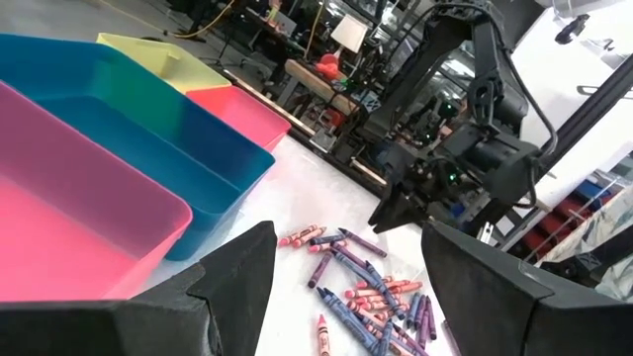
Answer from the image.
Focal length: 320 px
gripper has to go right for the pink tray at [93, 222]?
no
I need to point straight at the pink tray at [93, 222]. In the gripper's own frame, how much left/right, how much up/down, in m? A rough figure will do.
0.19 m left, 0.06 m down
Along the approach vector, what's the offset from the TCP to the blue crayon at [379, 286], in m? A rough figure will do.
0.26 m
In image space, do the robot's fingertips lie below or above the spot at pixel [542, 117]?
below
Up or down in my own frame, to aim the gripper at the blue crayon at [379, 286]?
down
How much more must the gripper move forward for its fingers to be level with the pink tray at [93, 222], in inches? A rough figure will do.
5 in
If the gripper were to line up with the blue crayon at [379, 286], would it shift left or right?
right
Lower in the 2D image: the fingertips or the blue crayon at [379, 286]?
the blue crayon at [379, 286]
